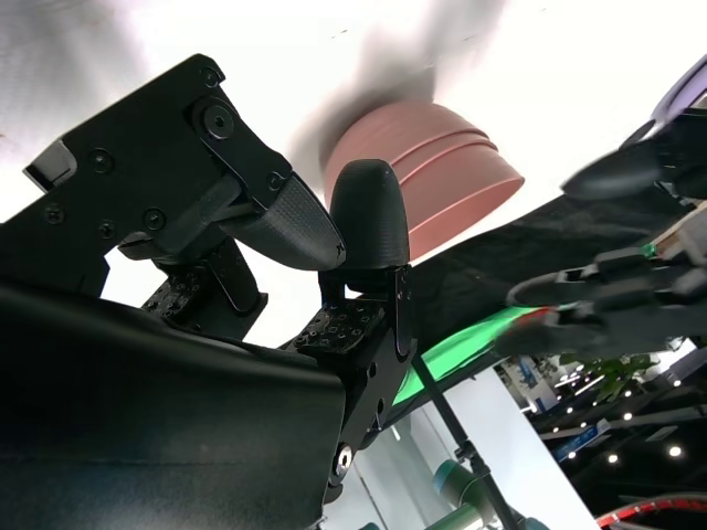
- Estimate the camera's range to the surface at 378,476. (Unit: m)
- Approximately 1.685 meters
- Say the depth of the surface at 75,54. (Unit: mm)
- Approximately 167 millimeters
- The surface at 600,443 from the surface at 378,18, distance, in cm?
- Approximately 597.7 centimeters
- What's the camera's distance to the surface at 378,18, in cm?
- Approximately 22.7 centimeters
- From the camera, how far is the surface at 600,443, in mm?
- Approximately 5021 millimeters
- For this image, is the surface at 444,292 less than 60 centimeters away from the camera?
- No
